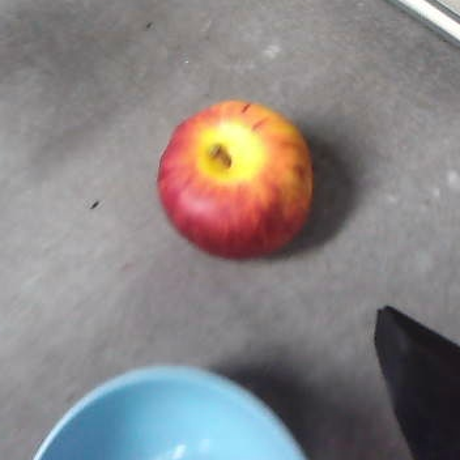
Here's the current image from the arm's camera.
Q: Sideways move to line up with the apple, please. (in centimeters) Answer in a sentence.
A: In the left-right direction, the apple is displaced from the claw by 2.5 centimeters right.
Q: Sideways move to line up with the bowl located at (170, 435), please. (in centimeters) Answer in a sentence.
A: In the left-right direction, the bowl is displaced from the claw by 0.4 centimeters left.
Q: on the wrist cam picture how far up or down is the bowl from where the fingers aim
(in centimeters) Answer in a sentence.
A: Looking through the wrist camera, the vertical separation between the gripper's forward line and the bowl is 12.7 centimeters down.
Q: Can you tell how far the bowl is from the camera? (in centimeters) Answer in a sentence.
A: Along the camera's viewing axis, the bowl is 26.3 centimeters out.
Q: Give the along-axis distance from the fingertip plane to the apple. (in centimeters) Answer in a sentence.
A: Counting only the direction the gripper points, the apple is ahead of the jaw tips by 13.5 centimeters.
